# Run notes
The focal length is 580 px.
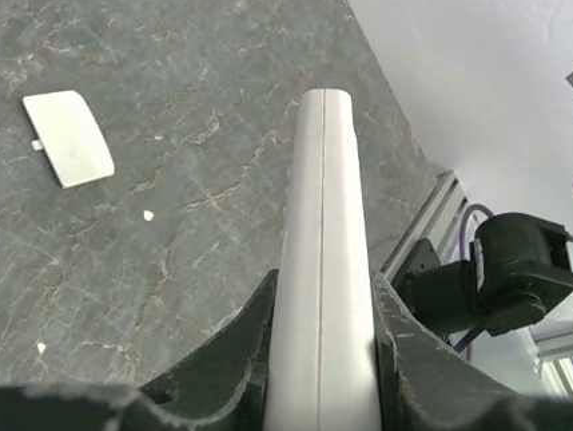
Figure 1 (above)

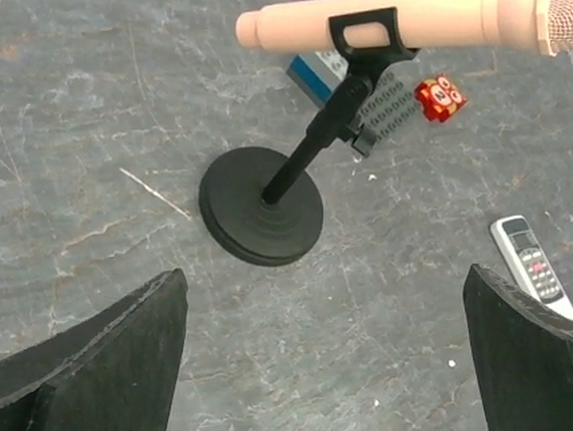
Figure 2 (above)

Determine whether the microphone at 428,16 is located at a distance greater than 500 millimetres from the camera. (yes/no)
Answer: No
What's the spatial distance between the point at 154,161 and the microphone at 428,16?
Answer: 273 millimetres
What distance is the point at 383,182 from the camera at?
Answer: 604 millimetres
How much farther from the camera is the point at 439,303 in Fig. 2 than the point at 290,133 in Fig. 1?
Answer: 73 millimetres
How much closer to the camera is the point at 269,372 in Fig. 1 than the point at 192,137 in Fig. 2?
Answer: 442 millimetres
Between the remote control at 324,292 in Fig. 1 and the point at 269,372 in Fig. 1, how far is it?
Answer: 18 millimetres
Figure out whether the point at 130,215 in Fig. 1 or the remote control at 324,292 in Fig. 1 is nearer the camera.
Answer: The remote control at 324,292 in Fig. 1
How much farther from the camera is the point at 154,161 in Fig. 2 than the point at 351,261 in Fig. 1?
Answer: 392 millimetres
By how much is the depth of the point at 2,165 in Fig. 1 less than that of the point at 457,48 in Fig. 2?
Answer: 519 millimetres
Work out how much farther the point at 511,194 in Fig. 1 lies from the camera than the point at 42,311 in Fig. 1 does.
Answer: 501 millimetres
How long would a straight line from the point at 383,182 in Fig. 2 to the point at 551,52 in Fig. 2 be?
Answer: 328 millimetres
